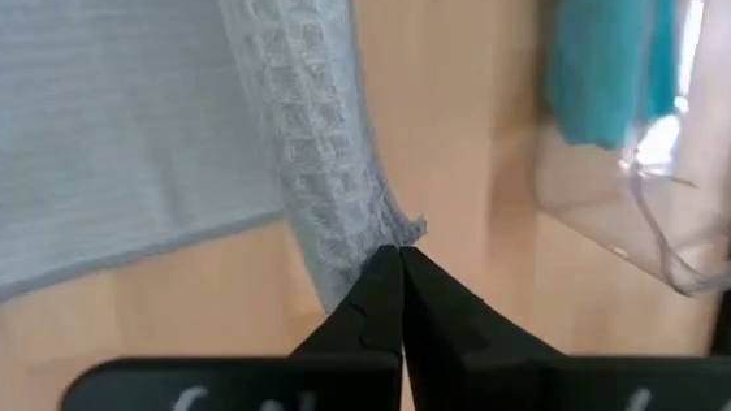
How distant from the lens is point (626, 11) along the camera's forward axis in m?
0.23

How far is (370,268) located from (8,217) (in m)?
0.20

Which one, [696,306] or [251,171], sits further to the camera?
[696,306]

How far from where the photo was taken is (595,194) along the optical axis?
32.4cm

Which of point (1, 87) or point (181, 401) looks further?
point (1, 87)

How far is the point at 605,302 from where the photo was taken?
1.191ft

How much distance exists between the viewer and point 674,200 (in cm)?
35.8

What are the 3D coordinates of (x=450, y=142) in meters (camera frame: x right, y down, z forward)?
(0.054, -0.040, 0.269)

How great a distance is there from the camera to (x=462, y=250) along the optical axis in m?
0.29

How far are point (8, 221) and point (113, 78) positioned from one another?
8.5 cm

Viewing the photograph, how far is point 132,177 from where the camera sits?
0.21 metres

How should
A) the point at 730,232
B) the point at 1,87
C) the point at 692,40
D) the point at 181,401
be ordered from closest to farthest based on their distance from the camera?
the point at 181,401, the point at 1,87, the point at 692,40, the point at 730,232

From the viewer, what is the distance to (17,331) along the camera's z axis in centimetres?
21.5

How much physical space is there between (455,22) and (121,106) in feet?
0.62

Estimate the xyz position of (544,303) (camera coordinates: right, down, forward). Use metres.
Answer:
(0.143, 0.078, 0.338)

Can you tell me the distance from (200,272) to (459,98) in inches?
7.29

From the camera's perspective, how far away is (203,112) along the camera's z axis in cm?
21.6

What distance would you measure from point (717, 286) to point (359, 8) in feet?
1.44

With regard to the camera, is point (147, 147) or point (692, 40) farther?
point (692, 40)

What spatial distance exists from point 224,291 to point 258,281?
0.064 feet

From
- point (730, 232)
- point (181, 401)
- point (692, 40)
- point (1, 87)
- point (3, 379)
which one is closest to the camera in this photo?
point (181, 401)

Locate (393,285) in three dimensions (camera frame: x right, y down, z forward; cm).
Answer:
(0.5, 1.5, 8.2)

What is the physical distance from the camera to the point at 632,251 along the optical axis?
358 mm
